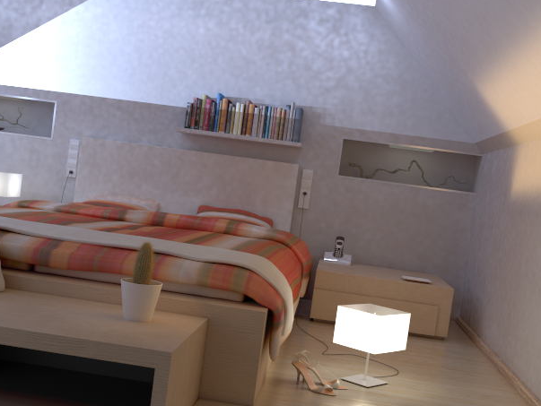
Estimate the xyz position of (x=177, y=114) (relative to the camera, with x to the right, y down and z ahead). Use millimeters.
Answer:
(-702, -666, 6005)

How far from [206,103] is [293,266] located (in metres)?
2.00

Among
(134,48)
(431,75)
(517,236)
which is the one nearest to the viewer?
(517,236)

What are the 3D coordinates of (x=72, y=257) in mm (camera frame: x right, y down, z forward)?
(-768, 212, 3066)

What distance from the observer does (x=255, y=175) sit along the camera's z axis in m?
5.85

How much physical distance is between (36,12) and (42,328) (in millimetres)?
4272

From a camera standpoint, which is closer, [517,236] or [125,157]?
[517,236]

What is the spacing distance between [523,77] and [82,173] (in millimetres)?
3451

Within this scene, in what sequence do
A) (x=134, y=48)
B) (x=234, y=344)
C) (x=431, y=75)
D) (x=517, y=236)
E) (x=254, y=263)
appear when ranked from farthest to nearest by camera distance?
(x=134, y=48) → (x=431, y=75) → (x=517, y=236) → (x=254, y=263) → (x=234, y=344)

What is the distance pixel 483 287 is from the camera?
5.06m

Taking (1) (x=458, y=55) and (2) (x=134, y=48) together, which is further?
(2) (x=134, y=48)

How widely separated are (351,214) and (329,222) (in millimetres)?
170

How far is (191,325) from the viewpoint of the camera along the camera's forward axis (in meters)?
2.74

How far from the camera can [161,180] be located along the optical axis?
19.4ft

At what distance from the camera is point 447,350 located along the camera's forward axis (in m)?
4.59

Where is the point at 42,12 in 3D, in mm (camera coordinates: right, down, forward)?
(-1732, -1450, 6087)

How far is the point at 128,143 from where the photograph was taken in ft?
19.5

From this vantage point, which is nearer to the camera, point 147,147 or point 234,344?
point 234,344

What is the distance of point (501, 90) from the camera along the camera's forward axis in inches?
166

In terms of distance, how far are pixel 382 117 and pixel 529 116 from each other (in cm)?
190

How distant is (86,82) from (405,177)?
2540 mm

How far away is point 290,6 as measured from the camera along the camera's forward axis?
592 cm

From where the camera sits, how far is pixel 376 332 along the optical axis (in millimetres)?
3383
